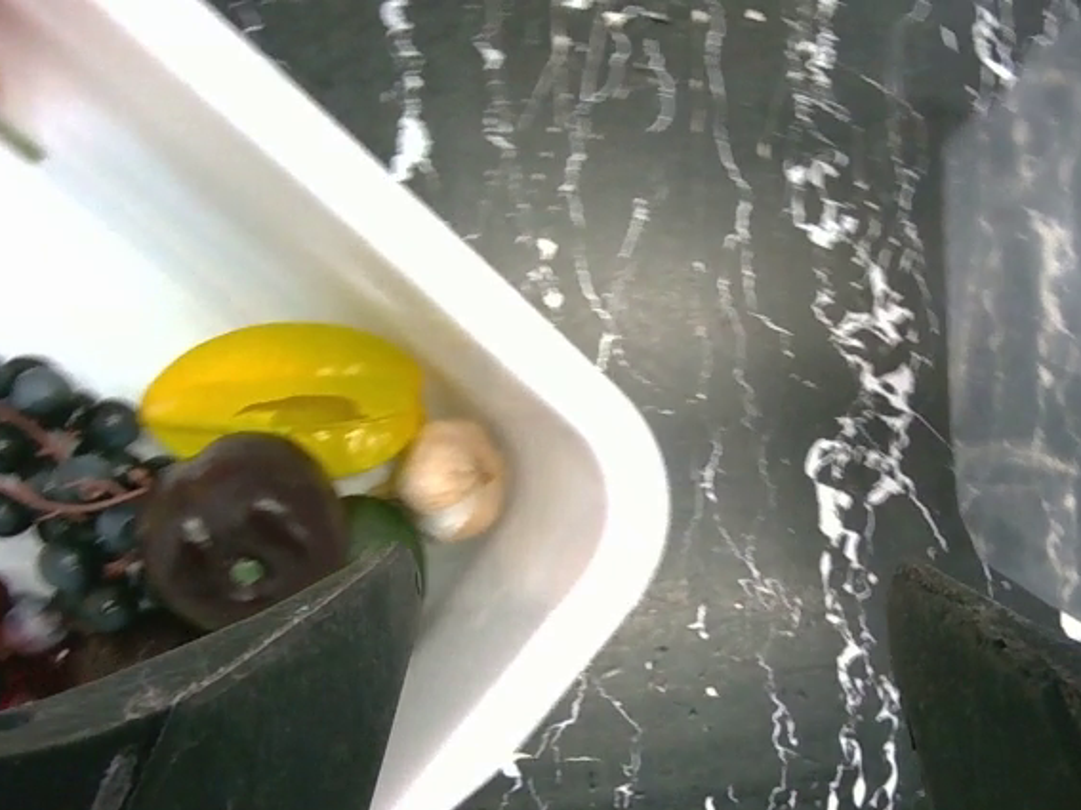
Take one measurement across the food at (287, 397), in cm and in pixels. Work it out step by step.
Real span ≈ 9.2 cm
Edge pixels: (158, 375), (425, 421)
Apparent span = √((425 − 158)² + (421 − 375)²) = 271 px
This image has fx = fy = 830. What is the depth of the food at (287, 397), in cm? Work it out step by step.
Distance from the camera = focal length × real span ÷ apparent span = 830 × 9.2 ÷ 271 = 28.2 cm
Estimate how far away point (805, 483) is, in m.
0.398
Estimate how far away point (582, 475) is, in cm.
23.9
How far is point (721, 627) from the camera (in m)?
0.392
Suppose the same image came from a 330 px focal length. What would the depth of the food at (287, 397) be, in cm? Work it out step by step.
Distance from the camera = focal length × real span ÷ apparent span = 330 × 9.2 ÷ 271 = 11.2 cm
